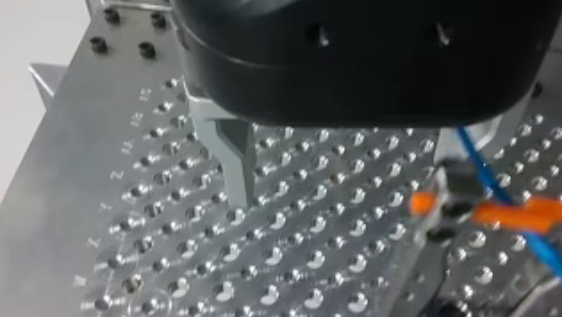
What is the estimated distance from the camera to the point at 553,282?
3.58 inches

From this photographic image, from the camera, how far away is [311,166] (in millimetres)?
291

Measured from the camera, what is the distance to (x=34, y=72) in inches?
13.91

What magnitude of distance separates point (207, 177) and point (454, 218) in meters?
0.22

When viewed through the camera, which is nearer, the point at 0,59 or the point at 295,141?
the point at 295,141

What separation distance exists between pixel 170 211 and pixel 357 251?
94 mm

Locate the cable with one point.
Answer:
(548,260)

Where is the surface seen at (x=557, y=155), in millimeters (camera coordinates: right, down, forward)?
(158, -2, 304)

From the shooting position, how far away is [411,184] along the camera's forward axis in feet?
0.94

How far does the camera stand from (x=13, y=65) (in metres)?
0.37

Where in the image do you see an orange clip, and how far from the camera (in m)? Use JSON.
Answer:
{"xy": [541, 211], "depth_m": 0.078}

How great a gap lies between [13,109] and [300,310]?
0.720 feet

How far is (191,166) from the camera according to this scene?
0.944 feet

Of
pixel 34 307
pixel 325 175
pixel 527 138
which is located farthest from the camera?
pixel 527 138

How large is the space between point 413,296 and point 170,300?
0.17 metres

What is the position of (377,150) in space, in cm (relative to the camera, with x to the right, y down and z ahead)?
(5.4, -0.5, 30.0)

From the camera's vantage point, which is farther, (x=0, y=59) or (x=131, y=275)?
(x=0, y=59)

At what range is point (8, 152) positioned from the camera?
31.6 cm

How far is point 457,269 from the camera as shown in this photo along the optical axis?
25.4 cm
